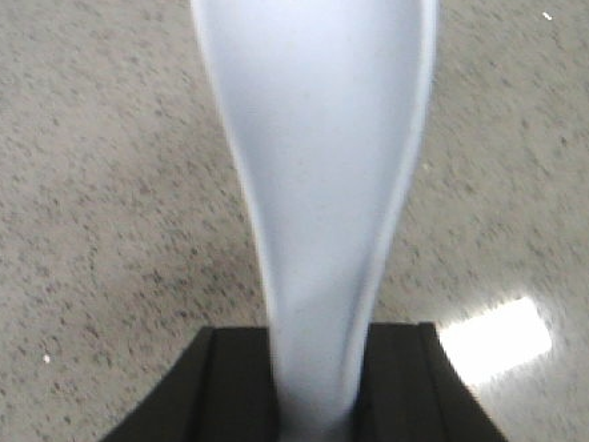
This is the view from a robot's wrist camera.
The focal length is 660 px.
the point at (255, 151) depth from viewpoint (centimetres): 10.3
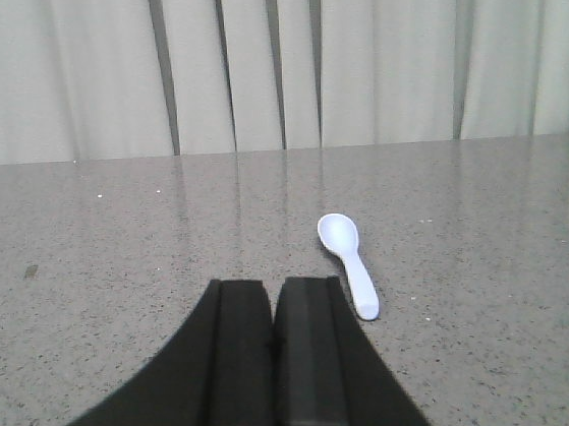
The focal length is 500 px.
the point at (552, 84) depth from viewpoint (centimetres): 82.5
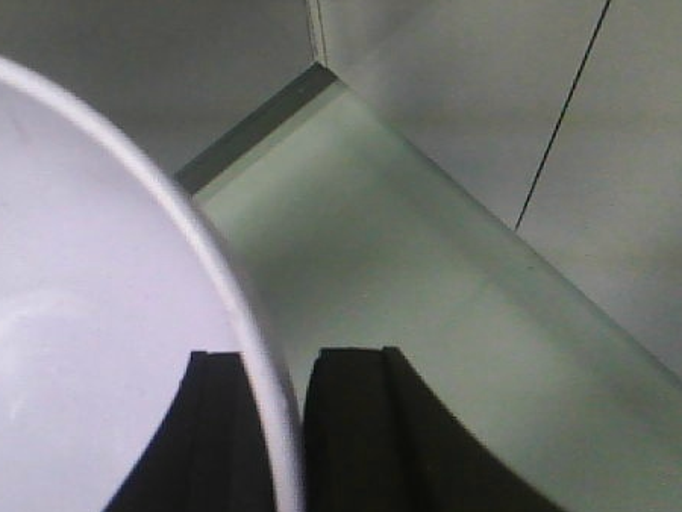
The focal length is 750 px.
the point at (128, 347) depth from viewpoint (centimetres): 15.0
